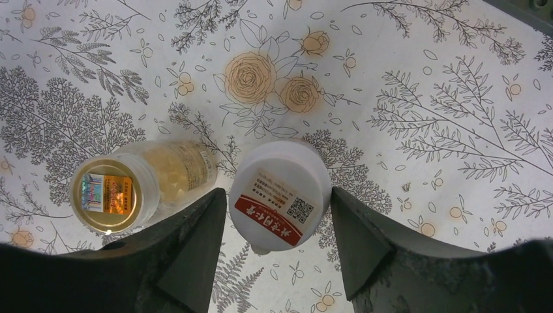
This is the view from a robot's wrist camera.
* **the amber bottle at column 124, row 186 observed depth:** 0.132 m
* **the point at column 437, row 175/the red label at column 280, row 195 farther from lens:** The point at column 437, row 175
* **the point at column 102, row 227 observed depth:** 0.136 m
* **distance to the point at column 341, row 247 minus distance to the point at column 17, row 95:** -0.114 m
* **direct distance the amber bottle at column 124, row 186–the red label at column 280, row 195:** 0.076 m
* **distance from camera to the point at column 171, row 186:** 0.155 m
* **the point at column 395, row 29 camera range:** 0.203 m
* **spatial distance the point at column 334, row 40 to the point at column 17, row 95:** 0.267 m
